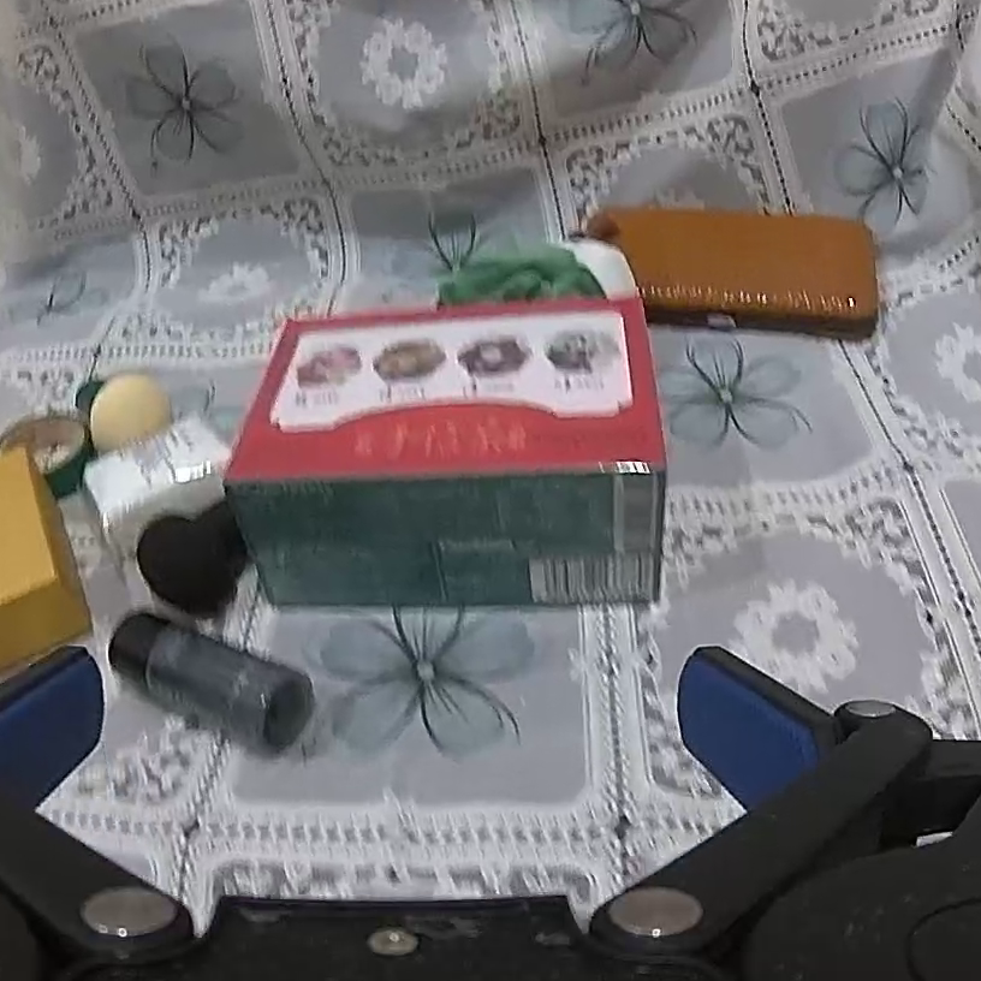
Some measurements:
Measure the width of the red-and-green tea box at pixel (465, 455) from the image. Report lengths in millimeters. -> approx. 133 millimeters
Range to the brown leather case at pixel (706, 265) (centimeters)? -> approx. 40.2 centimeters
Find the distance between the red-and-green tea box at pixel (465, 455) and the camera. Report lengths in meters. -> approx. 0.267 meters
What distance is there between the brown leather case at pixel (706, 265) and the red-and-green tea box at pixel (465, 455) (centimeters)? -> approx. 20.3 centimeters
